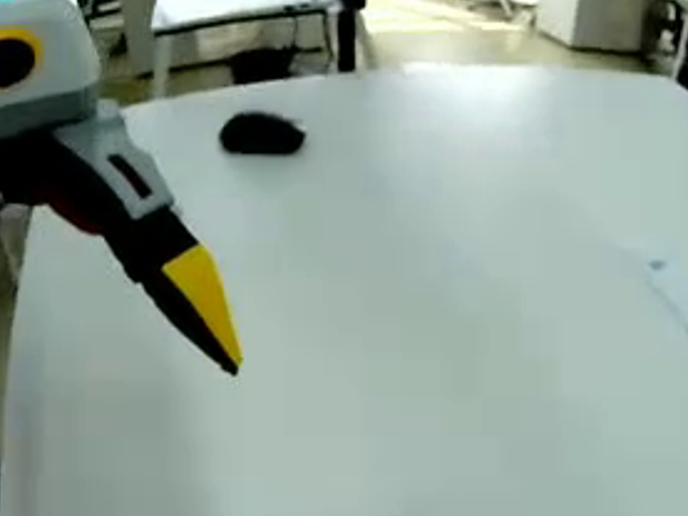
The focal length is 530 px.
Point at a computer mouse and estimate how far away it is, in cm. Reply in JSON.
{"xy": [252, 130], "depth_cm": 56.6}
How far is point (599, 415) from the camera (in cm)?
32.7
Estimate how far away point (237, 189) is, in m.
0.525
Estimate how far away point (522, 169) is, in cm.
54.0
